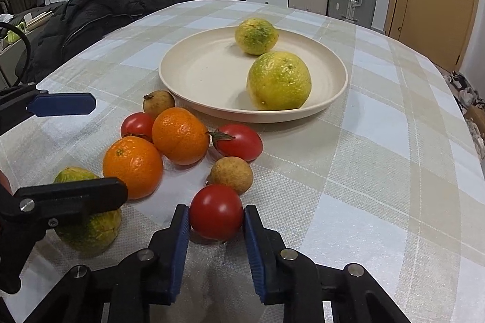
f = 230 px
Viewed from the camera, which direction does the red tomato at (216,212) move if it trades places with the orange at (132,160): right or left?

left

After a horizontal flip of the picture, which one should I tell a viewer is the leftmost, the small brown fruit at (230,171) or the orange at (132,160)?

the small brown fruit

